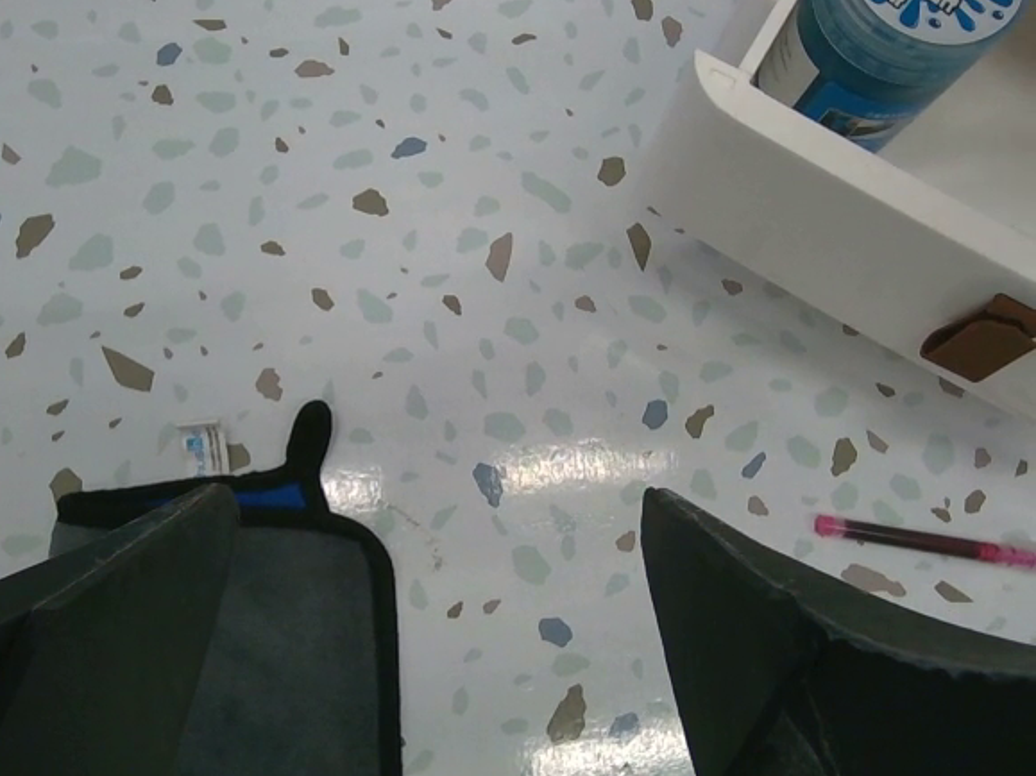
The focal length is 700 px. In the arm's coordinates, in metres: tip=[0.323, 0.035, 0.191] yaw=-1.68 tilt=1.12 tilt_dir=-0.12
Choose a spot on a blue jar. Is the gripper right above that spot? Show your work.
Blue jar: pixel (886, 27)
Spot straight below the gripper: (444, 545)
Error right in the picture ≈ 0.144 m
Error up in the picture ≈ 0.157 m
Picture right, in the arm's axes = (cos(yaw), sin(yaw)) = (cos(-1.68), sin(-1.68)) = (-0.109, -0.994)
Picture up, in the arm's axes = (-sin(yaw), cos(yaw)) = (0.994, -0.109)
Move = error right · picture right + error up · picture up = 0.144 · (-0.109, -0.994) + 0.157 · (0.994, -0.109) = (0.140, -0.160) m
New position = tip + move = (0.323, 0.035) + (0.140, -0.160) = (0.463, -0.125) m
Length of the move = √(0.140² + (-0.160)²) = 0.213 m
Lined up (within 0.02 m)? 0.213 ≥ 0.02, so no
